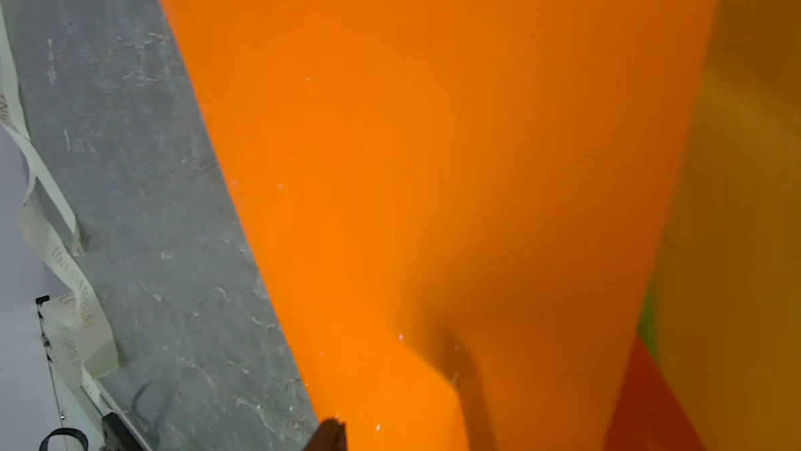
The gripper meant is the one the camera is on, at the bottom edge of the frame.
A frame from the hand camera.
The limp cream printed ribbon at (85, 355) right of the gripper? nope
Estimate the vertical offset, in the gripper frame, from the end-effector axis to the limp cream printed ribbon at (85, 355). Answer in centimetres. 19.8 down
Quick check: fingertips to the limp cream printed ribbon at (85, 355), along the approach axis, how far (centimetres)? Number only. 21.6
